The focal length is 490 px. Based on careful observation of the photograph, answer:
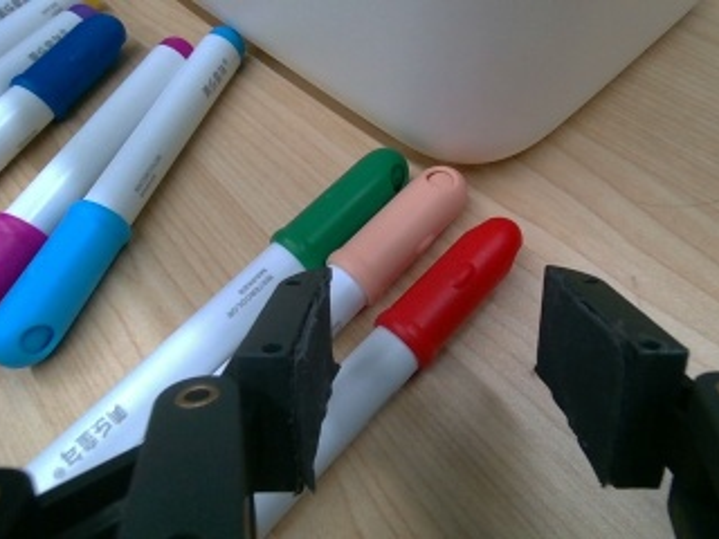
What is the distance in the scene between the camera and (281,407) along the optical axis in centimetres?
6.9

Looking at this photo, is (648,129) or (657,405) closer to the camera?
(657,405)

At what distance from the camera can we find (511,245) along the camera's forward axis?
12.8 cm

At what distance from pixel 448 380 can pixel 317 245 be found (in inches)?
1.94

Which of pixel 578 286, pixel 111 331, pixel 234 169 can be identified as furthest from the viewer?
pixel 234 169

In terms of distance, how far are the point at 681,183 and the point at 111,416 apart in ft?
0.569

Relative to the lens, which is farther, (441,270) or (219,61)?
(219,61)

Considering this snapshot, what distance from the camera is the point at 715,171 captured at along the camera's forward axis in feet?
0.488

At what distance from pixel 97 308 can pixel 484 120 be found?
12.2 cm

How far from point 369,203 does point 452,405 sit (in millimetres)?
60

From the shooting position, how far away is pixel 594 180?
0.498 feet

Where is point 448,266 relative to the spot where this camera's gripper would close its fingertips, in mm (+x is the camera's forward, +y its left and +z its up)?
(13, -6, 7)

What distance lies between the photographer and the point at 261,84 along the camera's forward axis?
0.616ft

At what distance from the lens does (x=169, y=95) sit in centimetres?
16.7

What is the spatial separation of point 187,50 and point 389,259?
4.69 inches

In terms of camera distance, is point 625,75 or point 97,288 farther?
point 625,75

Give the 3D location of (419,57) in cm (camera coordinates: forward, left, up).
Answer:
(12.2, -1.5, 5.3)

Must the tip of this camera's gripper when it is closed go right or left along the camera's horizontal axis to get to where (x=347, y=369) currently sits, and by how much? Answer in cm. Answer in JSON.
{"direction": "left", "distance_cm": 2.0}

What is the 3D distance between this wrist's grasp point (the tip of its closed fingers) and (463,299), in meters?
0.013

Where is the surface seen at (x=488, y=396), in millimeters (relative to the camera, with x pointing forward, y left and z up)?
(122, -33, -32)

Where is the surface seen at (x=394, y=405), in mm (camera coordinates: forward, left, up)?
(123, -9, -34)

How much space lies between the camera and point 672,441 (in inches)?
2.64

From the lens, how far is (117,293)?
0.485 ft

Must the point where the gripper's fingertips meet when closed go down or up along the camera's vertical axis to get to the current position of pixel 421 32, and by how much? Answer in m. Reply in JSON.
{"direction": "up", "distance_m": 0.063}

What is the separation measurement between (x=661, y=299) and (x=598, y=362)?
0.242 feet

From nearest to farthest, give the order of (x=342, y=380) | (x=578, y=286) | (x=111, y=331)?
(x=578, y=286) → (x=342, y=380) → (x=111, y=331)

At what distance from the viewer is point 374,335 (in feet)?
0.388
